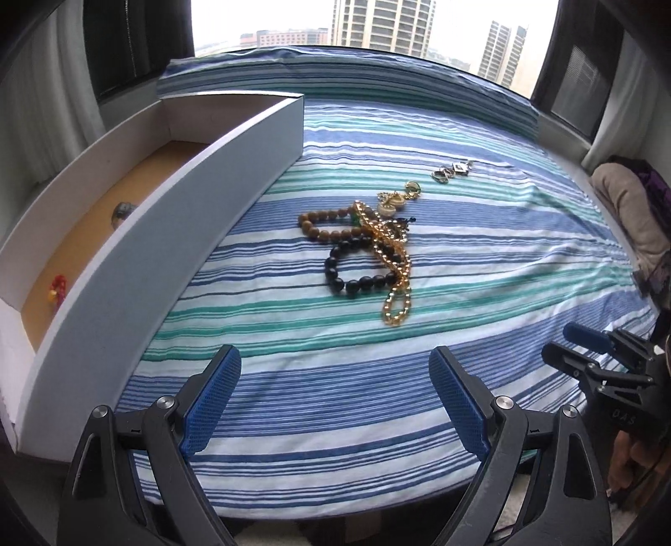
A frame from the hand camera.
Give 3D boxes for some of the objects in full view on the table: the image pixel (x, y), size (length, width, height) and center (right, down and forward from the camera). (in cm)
1. gold bead necklace: [393, 233], [13.6, 5.3, 2.0], [5.8, -1.7, 25.5] cm

